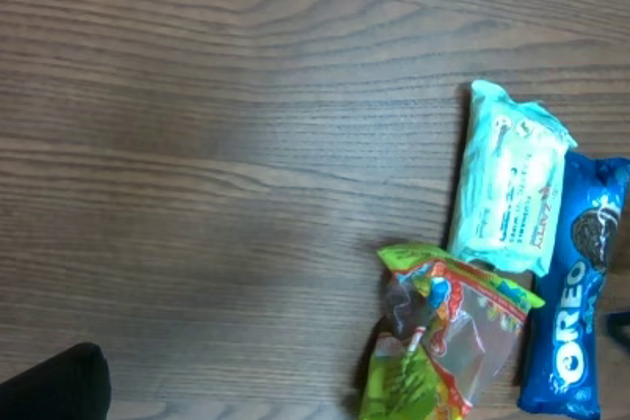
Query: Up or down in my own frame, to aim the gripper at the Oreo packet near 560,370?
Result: Down.
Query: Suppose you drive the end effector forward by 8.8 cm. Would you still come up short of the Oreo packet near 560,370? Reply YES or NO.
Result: YES.
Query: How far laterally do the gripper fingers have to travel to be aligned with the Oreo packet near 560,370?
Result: Right by 13.3 cm.
